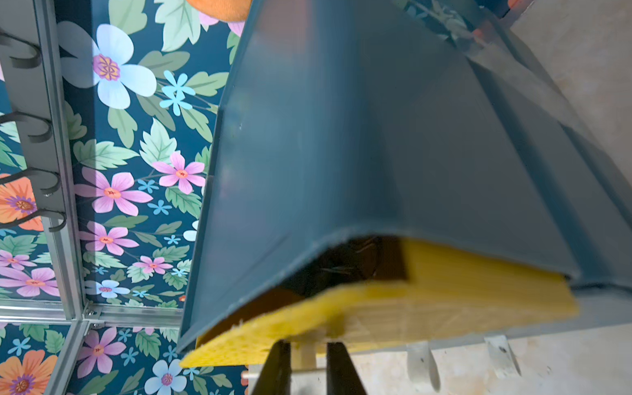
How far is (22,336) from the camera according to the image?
22.19 inches

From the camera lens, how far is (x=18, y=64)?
0.715 feet

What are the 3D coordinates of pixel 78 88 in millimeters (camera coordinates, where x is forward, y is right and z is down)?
(289, -261, -111)

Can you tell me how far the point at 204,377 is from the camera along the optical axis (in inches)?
27.59

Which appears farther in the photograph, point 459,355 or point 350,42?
point 459,355

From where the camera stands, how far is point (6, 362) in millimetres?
532

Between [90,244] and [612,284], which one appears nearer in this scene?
[612,284]

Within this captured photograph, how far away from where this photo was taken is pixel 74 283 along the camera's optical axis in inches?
19.45

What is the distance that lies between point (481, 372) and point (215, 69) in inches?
14.59

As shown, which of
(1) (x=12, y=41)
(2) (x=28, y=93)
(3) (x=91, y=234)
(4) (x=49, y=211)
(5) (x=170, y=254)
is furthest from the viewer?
(5) (x=170, y=254)

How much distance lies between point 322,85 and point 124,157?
399 mm

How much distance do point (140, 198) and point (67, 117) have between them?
143mm

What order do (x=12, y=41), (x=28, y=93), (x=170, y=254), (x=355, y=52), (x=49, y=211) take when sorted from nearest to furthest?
(x=355, y=52), (x=12, y=41), (x=28, y=93), (x=49, y=211), (x=170, y=254)

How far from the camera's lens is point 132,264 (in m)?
0.541

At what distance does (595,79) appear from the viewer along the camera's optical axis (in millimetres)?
208

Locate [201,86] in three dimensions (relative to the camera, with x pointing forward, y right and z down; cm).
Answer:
(31.5, -13.3, -12.1)

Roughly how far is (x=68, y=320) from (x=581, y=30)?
93.7 centimetres

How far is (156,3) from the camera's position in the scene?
251mm

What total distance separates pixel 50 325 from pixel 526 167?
89.0cm

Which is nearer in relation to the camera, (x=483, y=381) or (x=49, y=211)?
(x=483, y=381)

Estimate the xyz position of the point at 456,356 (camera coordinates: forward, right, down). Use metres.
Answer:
(0.245, 0.123, 0.131)

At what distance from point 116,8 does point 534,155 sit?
0.336m

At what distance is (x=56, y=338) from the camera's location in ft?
1.934
